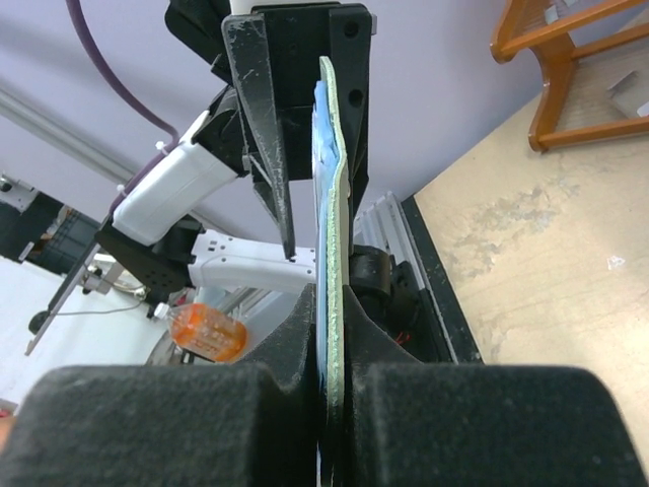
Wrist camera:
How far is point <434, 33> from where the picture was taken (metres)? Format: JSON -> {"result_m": 0.616}
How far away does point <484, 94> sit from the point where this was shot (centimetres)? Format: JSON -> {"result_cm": 68.4}
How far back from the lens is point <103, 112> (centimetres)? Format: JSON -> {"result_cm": 64.7}
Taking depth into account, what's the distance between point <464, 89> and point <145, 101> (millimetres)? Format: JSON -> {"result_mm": 533}
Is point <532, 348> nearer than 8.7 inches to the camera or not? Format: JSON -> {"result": false}
